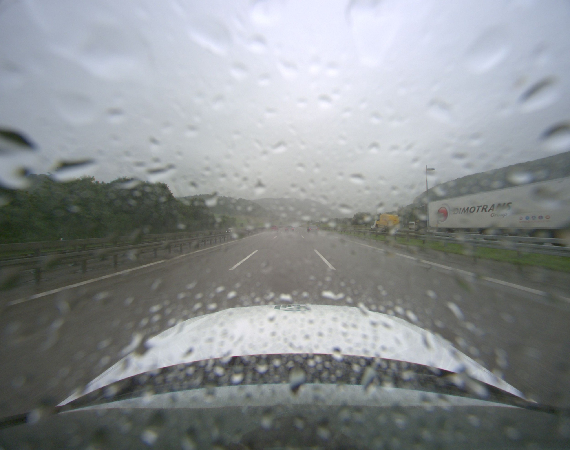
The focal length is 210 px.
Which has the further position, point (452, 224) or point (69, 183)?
point (69, 183)

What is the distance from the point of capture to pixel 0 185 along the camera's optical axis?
26.0 m

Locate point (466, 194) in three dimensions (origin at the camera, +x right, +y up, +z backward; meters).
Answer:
(16.05, 2.58, -19.29)

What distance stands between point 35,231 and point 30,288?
31178mm

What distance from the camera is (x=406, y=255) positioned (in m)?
10.0

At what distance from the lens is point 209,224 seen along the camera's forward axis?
247 ft

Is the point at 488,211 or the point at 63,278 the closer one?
the point at 63,278

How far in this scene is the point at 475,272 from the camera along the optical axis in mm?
6358

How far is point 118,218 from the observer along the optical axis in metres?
37.9

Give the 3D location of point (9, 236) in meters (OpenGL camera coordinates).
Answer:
(-30.02, -1.34, -22.90)

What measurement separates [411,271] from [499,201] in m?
15.6

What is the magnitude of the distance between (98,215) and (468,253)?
4484cm

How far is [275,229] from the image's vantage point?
47342 millimetres

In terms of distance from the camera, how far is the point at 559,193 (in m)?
12.4

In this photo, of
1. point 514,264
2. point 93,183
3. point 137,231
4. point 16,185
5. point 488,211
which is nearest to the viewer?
point 514,264

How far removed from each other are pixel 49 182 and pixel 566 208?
5321 cm

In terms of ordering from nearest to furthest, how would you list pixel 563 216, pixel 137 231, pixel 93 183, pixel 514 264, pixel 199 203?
1. pixel 514 264
2. pixel 563 216
3. pixel 93 183
4. pixel 137 231
5. pixel 199 203

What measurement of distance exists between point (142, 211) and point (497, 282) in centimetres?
5172

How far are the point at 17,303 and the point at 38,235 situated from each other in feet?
105

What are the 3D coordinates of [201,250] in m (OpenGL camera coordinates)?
(-5.51, -1.67, -13.51)

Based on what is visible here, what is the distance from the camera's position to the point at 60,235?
27.6 metres

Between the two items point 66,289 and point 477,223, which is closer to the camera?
point 66,289

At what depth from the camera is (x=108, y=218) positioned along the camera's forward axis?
36056 millimetres
